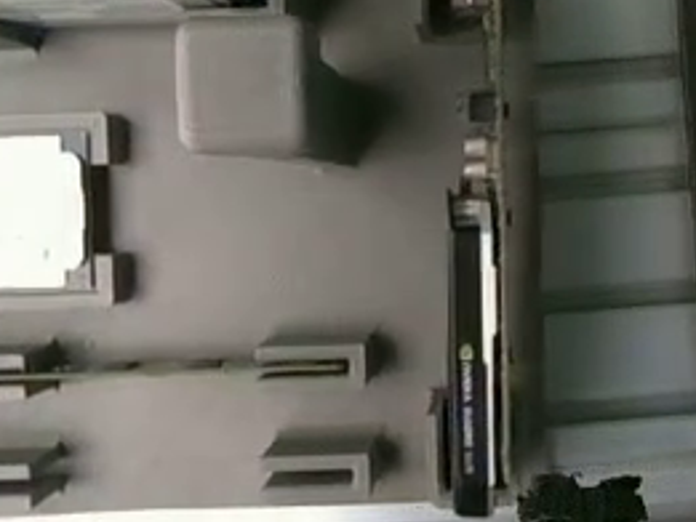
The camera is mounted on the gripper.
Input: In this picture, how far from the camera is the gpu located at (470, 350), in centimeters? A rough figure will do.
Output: 29 centimeters
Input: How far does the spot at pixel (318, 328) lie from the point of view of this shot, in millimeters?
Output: 372 millimeters
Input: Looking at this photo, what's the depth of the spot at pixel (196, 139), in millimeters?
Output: 230 millimeters
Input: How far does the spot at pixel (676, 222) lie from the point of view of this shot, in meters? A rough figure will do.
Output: 0.35 meters
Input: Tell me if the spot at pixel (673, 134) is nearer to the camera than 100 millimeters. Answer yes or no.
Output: No
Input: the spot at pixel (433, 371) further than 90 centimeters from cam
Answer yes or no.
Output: No
